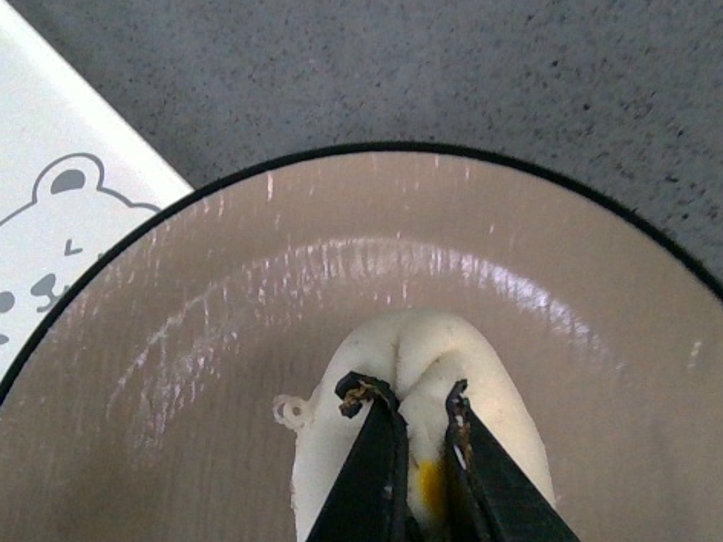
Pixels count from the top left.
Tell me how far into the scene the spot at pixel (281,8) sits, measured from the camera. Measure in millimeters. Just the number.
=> 317
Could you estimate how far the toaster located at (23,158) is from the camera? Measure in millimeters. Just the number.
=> No toaster in view.
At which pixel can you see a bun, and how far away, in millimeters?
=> (428,346), 101mm
